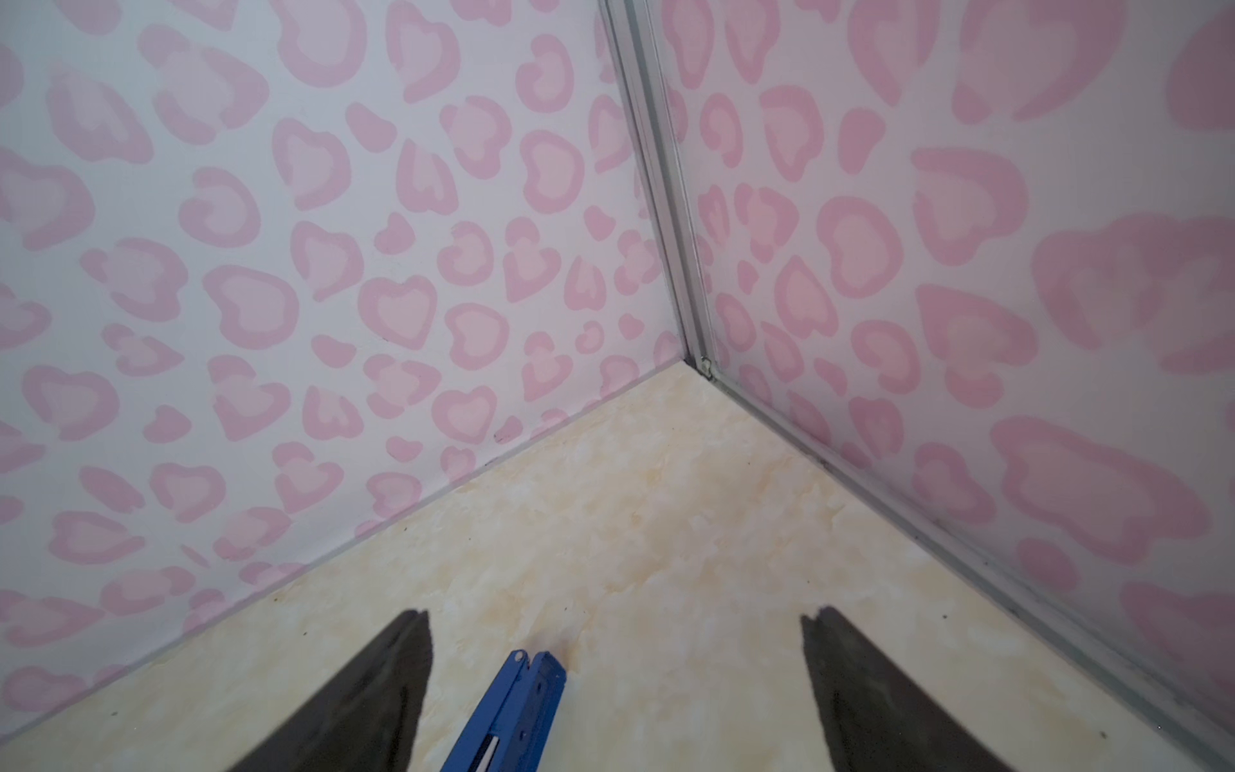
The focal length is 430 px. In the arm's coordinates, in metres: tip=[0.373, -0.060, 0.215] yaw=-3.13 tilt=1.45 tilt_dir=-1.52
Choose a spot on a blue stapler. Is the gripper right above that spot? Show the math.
Blue stapler: pixel (499, 744)
Where the gripper would land: below the image
Gap right in the image ≈ -0.138 m
Gap up in the image ≈ 0.056 m
Image right, in the arm's axes = (cos(yaw), sin(yaw)) = (cos(-3.13), sin(-3.13)) = (-1.000, -0.012)
Image up, in the arm's axes = (-sin(yaw), cos(yaw)) = (0.012, -1.000)
Move = gap right · image right + gap up · image up = -0.138 · (-1.000, -0.012) + 0.056 · (0.012, -1.000) = (0.139, -0.054) m
New position = tip + move = (0.373, -0.060) + (0.139, -0.054) = (0.512, -0.114) m
Distance to move = √(0.139² + (-0.054)²) = 0.149 m
Lined up (within 0.02 m)? 0.149 ≥ 0.02, so no
